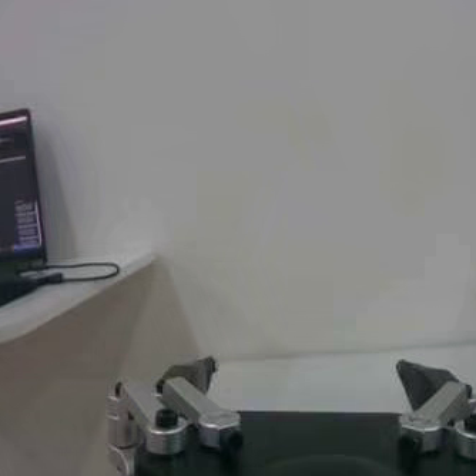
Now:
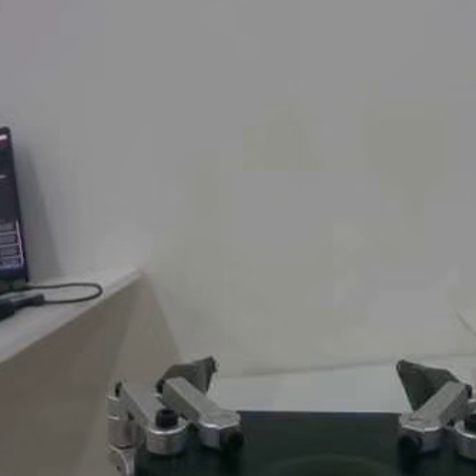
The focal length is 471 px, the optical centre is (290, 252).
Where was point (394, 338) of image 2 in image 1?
[409, 322]
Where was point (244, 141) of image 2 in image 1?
[261, 124]
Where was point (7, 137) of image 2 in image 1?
[27, 119]
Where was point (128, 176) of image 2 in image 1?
[146, 157]
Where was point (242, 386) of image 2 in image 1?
[254, 372]
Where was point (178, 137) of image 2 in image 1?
[195, 119]
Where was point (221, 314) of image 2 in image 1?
[236, 296]
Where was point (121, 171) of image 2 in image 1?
[139, 153]
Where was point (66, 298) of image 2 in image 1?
[84, 276]
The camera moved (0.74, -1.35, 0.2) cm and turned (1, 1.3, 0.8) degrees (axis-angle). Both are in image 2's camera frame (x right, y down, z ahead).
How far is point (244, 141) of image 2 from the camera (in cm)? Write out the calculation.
In image 1: (261, 124)
Lens distortion: small
With the camera's turn undone = (261, 124) rotated by (-1, -1.3, -0.8) degrees = (249, 133)
Disparity in y = 133 - 141 = -8 px, too small to triangulate
Depth by eye: about 72.9 cm
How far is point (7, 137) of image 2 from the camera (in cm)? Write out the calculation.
In image 1: (27, 119)
Lens distortion: small
With the camera's turn undone = (27, 119) rotated by (-1, -1.3, -0.8) degrees = (12, 130)
Disparity in y = 130 - 137 = -7 px, too small to triangulate
Depth by eye: about 75.2 cm
